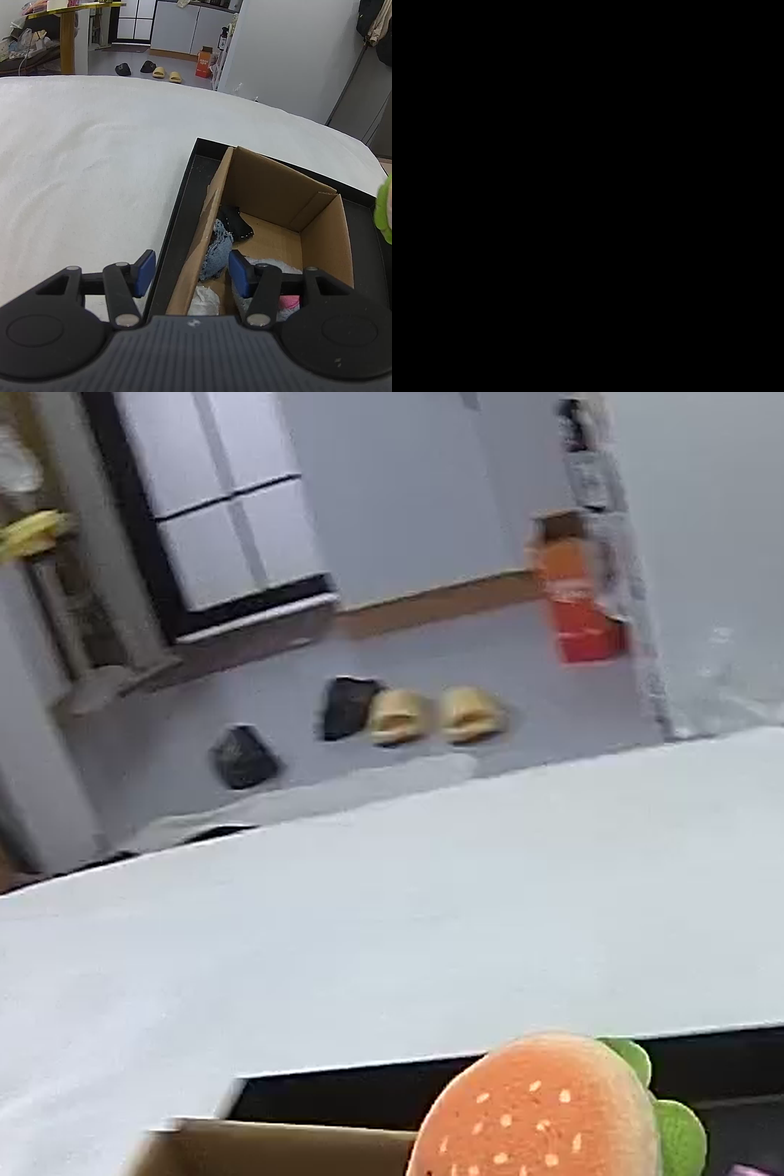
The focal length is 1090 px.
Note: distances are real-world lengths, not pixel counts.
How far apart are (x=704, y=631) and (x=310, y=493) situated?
1.471 meters

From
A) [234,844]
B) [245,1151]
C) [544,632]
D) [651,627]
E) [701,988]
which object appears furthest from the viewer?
[544,632]

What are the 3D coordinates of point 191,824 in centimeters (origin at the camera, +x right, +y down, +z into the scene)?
(-38.5, 6.8, 207.4)

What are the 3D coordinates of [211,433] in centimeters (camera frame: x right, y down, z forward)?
(-57.7, -110.0, 325.8)

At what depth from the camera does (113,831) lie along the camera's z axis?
7.378ft

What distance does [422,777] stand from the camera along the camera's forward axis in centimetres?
193.3

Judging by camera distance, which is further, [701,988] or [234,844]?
[234,844]

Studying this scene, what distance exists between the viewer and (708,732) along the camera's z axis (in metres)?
1.637

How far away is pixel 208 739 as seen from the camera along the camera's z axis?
260.9cm

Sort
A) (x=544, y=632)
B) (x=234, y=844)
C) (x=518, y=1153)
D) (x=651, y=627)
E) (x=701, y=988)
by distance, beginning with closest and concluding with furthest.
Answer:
1. (x=518, y=1153)
2. (x=701, y=988)
3. (x=234, y=844)
4. (x=651, y=627)
5. (x=544, y=632)

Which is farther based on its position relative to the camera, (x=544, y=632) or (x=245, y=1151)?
(x=544, y=632)

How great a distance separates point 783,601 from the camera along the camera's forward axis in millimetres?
1599

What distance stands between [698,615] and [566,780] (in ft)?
3.416

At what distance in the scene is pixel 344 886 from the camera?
668mm

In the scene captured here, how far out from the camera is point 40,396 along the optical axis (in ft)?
10.657

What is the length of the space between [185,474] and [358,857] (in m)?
2.903

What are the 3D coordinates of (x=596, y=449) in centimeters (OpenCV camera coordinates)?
(32.4, -57.6, 177.4)

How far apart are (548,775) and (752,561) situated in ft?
3.385

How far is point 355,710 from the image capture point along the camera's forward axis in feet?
7.471

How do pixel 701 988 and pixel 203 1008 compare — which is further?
pixel 203 1008

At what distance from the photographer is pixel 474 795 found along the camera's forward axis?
72.9cm

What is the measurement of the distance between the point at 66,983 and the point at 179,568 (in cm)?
297.2

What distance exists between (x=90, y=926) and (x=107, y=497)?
2.884m
